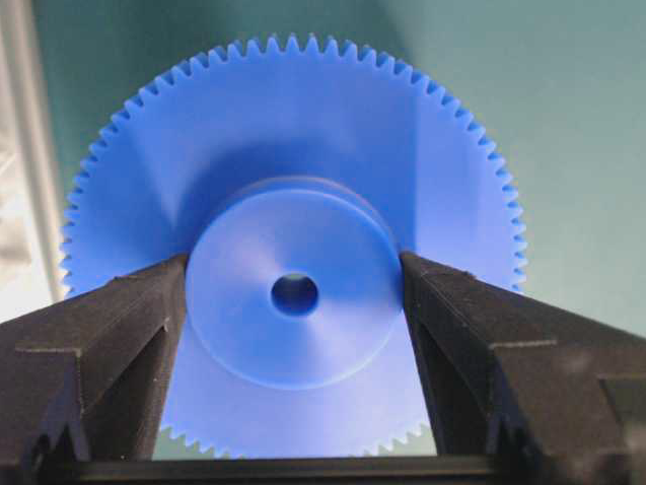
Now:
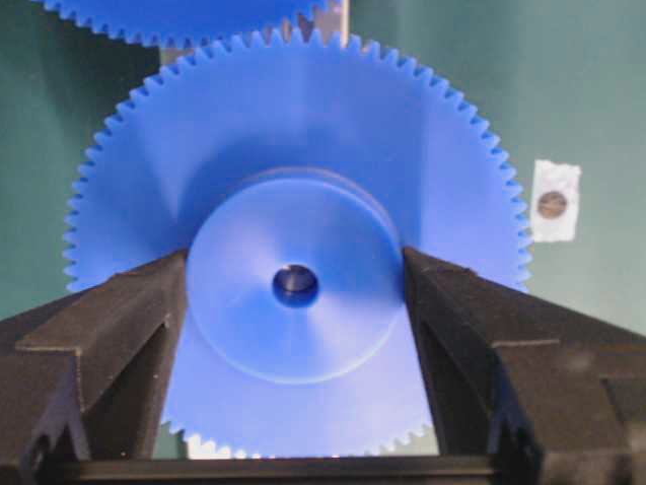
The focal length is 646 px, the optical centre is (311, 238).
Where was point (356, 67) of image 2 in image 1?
moved
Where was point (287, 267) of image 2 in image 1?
moved
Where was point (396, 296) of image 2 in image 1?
moved
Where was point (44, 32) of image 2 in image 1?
out of view
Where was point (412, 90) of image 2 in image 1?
moved
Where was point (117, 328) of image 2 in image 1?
on the gripper
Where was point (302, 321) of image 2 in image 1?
moved
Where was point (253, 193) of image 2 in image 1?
moved
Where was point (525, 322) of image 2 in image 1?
on the gripper
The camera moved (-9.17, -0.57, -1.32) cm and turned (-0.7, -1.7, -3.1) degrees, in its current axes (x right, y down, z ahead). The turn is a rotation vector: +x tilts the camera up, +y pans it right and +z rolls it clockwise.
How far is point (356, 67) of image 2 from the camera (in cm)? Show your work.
In image 1: it moved, so can't triangulate
Estimated depth ≈ 15.7 cm
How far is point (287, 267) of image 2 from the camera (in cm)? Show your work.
In image 1: it moved, so can't triangulate
Estimated depth ≈ 16.6 cm
